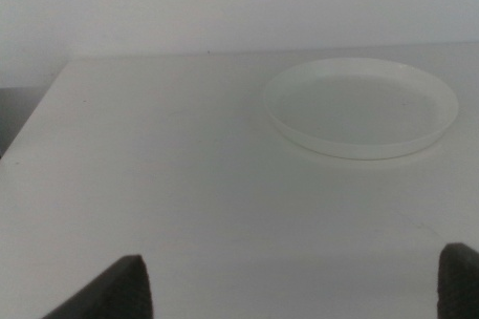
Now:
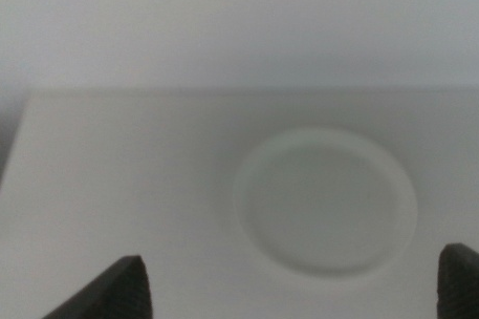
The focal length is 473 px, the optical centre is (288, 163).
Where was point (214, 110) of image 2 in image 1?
[243, 68]
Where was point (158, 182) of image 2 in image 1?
[189, 107]
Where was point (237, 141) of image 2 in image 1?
[266, 82]
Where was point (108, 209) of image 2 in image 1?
[139, 123]
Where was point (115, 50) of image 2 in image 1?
[153, 17]
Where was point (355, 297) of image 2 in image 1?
[401, 170]
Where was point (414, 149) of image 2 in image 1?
[443, 80]
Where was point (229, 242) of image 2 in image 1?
[261, 139]
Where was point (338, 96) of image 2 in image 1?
[360, 56]
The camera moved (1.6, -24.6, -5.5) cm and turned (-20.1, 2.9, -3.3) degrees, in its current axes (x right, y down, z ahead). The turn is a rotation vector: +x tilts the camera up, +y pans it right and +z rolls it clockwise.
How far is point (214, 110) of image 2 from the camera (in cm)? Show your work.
Match in image 1: (243, 68)
Lens distortion: small
With the camera's turn undone = (243, 68) rotated by (20.1, -2.9, 3.3) degrees = (222, -131)
Parallax in y = -131 - 110 = -241 px
Pixels from centre = -131 - 163 = -294 px
Depth = (focal length · move down - pixels from centre · move ahead) / parallax = (473 · (-24.6) - (-294) · (-5.5)) / (-241) = (-11635.8 - 1617) / (-241) = -13252.8 / (-241) = 55.0 cm
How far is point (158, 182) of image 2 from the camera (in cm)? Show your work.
Match in image 1: (189, 107)
Lens distortion: small
With the camera's turn undone = (189, 107) rotated by (20.1, -2.9, 3.3) degrees = (159, -86)
Parallax in y = -86 - 182 = -268 px
Pixels from centre = -86 - 163 = -249 px
Depth = (focal length · move down - pixels from centre · move ahead) / parallax = (473 · (-24.6) - (-249) · (-5.5)) / (-268) = (-11635.8 - 1369.5) / (-268) = -13005.3 / (-268) = 48.5 cm
